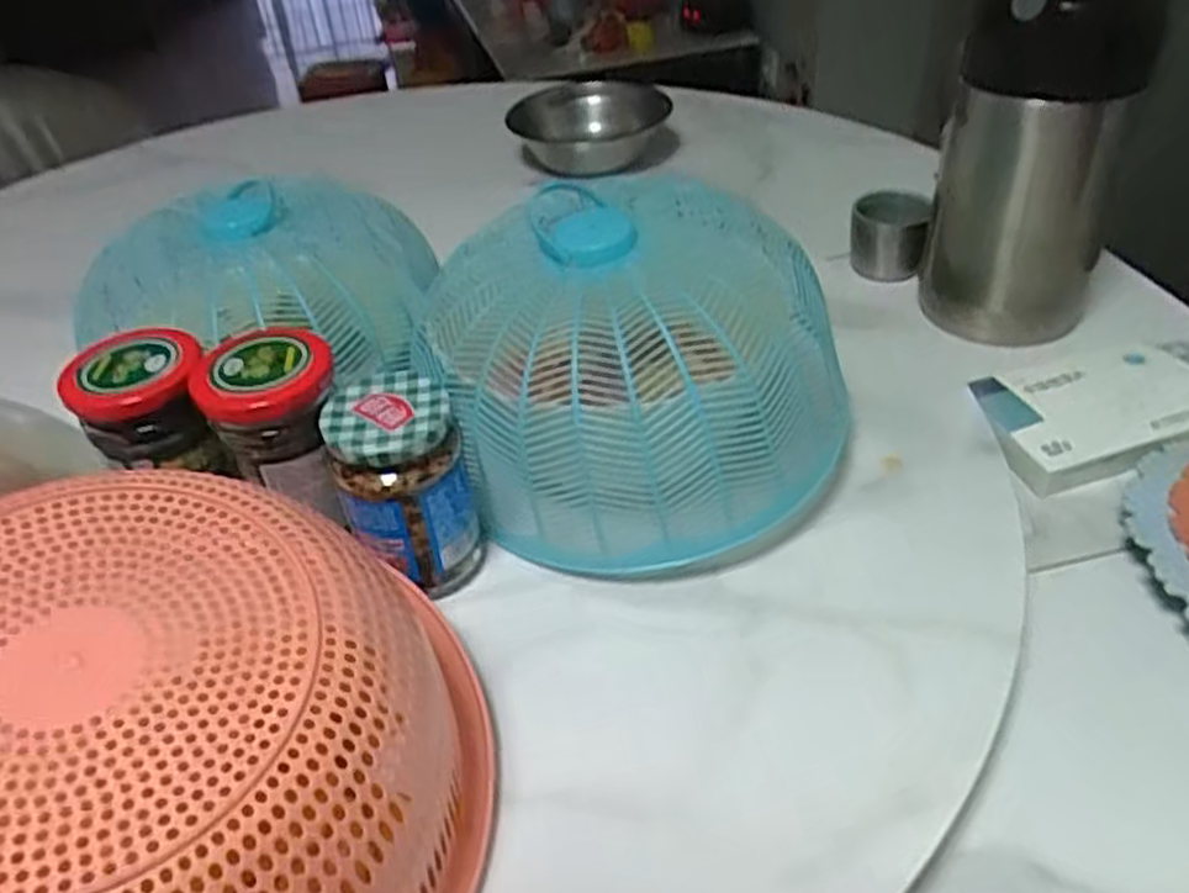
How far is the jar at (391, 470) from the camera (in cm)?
44.1
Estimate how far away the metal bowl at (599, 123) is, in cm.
95.2
